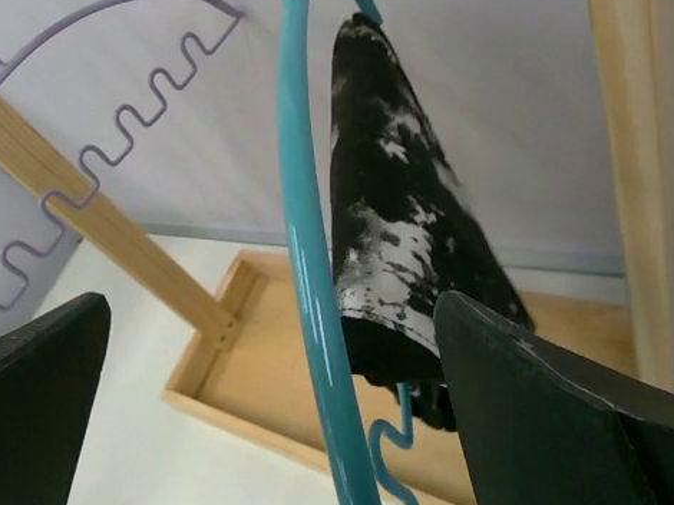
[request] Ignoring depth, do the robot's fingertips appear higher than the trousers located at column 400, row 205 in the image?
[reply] No.
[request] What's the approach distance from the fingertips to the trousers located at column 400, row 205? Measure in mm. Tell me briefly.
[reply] Close to 85 millimetres.
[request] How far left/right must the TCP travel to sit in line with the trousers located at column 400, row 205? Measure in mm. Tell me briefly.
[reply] 55 millimetres to the right or so.
